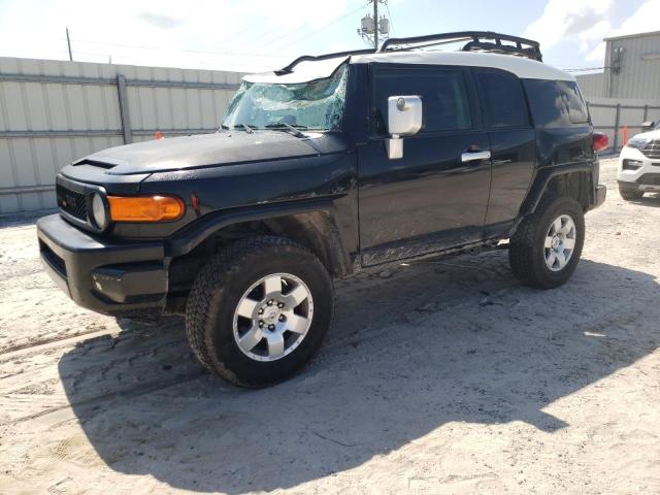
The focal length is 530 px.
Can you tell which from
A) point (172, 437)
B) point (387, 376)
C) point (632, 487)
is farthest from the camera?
point (387, 376)

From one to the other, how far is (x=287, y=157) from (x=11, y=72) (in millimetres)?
9254

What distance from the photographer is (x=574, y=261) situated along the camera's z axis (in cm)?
521

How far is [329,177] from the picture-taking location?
135 inches

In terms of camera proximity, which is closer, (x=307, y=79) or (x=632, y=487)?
(x=632, y=487)

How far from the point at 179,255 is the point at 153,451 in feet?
3.40

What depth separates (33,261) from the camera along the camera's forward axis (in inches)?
255

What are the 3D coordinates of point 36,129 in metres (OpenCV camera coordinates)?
(-5.76, -2.32, 10.46)

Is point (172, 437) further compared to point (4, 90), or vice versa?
point (4, 90)

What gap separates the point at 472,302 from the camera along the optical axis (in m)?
4.77

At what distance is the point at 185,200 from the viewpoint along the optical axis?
2922mm

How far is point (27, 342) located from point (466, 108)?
386 centimetres

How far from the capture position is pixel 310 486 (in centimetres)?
245

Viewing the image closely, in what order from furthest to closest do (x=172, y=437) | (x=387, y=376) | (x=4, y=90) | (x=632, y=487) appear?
(x=4, y=90) → (x=387, y=376) → (x=172, y=437) → (x=632, y=487)

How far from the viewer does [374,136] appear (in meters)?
3.63

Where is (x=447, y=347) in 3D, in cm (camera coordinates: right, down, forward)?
(85, 72, 387)

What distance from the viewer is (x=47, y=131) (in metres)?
10.6

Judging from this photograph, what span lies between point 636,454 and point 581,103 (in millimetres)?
3739

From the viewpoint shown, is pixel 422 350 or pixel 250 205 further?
pixel 422 350

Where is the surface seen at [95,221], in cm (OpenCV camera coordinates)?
(-135, -15, 307)

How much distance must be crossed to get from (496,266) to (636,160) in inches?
214

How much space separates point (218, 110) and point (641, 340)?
11.0 m

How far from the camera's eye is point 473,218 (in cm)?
432
